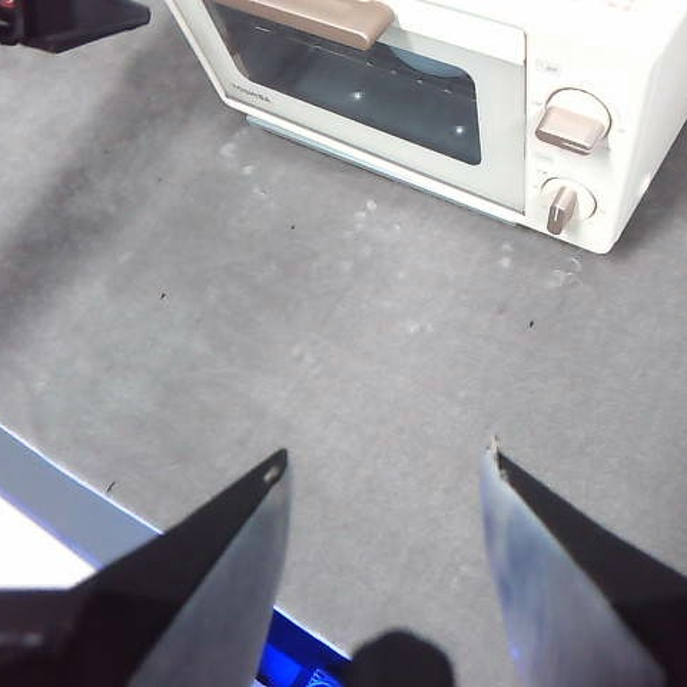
How far left/right must the TCP travel to sit in line with the oven at column 491, row 88? (in centimeters) Reply in plain English.
Estimate: 6.1 cm right.
How deep is the oven at column 491, row 88 relative to the fingertips, in the gripper's pointing direction? (in centimeters) Reply in plain English.
That'd be 28.8 cm.
